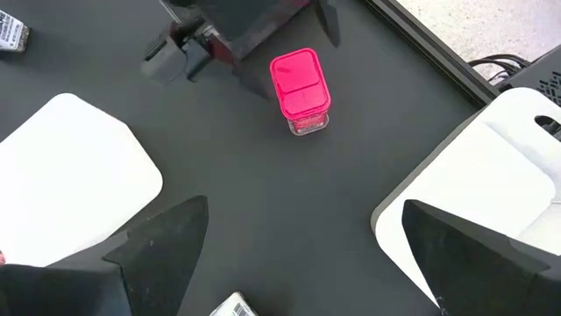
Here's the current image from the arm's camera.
Input: how far ahead along the gripper direction is the pink box at pixel 296,74
(Unit: centimeters) Return JSON.
Output: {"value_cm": 19.6}
Input: How much should the hand move up or down, in its own frame, to line up with the pink box at pixel 296,74 in centimeters? Return JSON. Count down as positive.
Output: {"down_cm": -3.6}
